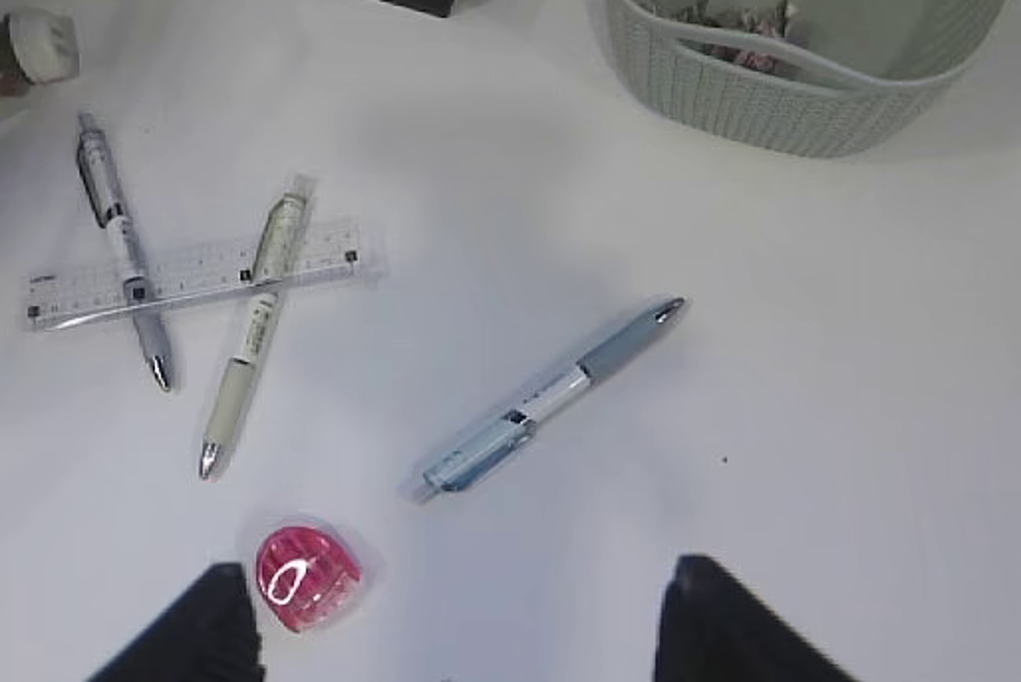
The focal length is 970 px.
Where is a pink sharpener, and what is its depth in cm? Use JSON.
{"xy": [304, 569], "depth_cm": 40.6}
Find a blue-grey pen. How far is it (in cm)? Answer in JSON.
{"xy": [511, 430], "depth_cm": 42.1}
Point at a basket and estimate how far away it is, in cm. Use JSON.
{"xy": [896, 12], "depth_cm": 45.5}
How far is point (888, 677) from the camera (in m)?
0.391
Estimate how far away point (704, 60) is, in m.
0.377
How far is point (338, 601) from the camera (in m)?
0.410
